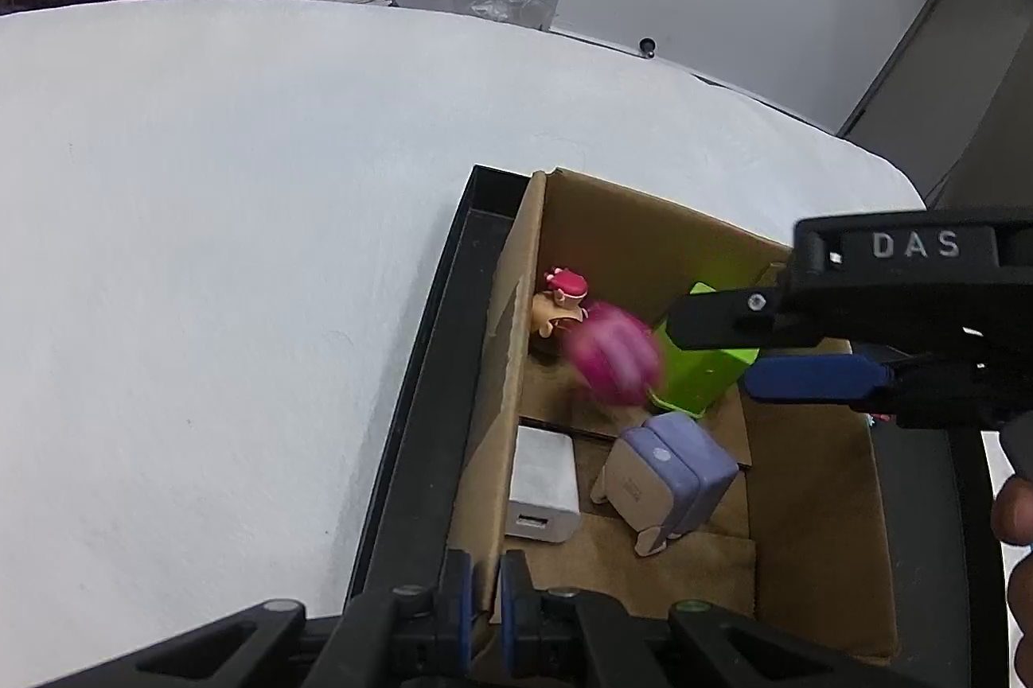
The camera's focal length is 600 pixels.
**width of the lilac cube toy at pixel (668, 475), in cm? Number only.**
5.3

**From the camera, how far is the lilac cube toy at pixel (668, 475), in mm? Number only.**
235

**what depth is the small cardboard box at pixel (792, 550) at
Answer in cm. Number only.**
24.4

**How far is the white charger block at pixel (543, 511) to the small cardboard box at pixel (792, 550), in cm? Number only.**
12.0

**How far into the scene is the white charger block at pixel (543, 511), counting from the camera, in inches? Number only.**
9.3

